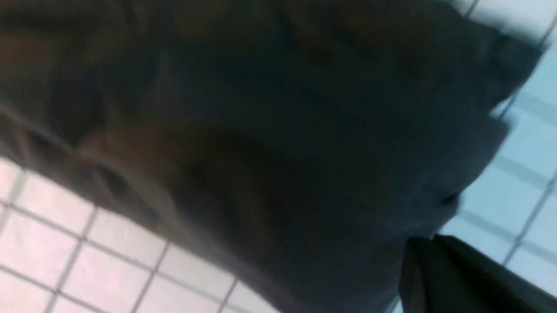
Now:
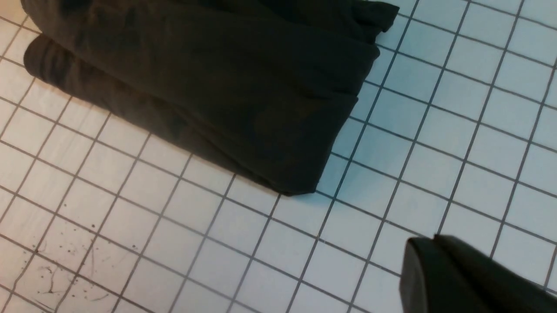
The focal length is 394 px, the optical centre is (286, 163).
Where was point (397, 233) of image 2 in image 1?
out of view
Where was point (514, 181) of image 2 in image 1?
out of view
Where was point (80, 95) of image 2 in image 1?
out of view
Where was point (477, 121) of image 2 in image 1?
out of view
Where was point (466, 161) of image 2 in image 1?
out of view
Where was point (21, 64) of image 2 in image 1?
out of view
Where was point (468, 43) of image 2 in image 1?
out of view
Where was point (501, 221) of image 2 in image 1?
out of view
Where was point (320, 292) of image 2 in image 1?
out of view
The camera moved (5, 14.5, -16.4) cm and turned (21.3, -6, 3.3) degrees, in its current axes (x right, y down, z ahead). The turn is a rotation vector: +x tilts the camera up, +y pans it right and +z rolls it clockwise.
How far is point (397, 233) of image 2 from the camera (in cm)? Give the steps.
In image 1: out of view, so can't triangulate
Depth by eye ~ 34.4 cm
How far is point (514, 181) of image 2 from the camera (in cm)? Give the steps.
In image 1: out of view, so can't triangulate
Depth by eye ~ 34.4 cm
